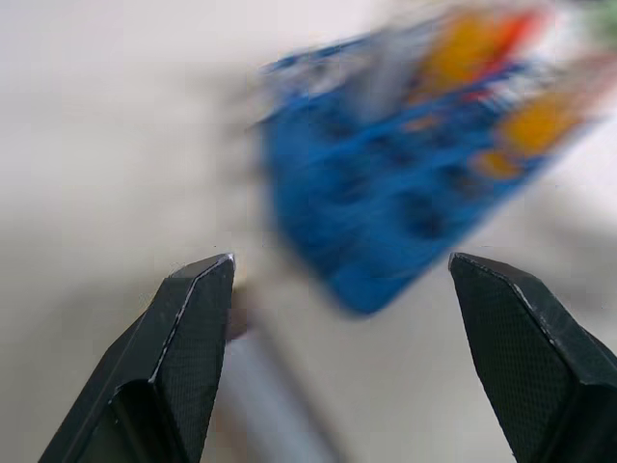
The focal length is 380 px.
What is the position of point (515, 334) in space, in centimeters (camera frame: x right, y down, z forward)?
(4.0, 2.0, 7.2)

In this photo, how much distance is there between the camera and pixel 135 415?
2.34 inches

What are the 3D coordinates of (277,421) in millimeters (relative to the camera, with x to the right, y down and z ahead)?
(-12, 74, 148)

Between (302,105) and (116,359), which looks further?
(302,105)

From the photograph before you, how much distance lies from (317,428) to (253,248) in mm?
88

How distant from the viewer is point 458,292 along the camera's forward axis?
10.1cm

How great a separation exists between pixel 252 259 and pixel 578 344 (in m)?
0.145

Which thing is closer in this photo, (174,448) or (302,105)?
(174,448)

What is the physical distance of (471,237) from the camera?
23.3cm

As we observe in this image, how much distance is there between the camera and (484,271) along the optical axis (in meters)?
0.086

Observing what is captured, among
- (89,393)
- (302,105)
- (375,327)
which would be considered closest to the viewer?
(89,393)

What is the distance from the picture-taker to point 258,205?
0.207m

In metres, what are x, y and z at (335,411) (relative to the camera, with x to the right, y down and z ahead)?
(0.011, 0.074, 0.155)

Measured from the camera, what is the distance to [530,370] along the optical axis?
0.221 ft

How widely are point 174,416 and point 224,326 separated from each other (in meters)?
0.033

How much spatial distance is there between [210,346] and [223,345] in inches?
0.45

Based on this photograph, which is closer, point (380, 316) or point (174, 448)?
point (174, 448)

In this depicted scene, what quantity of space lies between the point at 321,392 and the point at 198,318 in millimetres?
101

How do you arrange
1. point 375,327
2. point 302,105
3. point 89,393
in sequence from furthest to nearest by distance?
point 302,105
point 375,327
point 89,393

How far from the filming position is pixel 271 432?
14.5 centimetres

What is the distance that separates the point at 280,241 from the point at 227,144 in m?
0.073

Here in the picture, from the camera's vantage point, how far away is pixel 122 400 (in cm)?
5.7

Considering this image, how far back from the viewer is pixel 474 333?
0.294ft
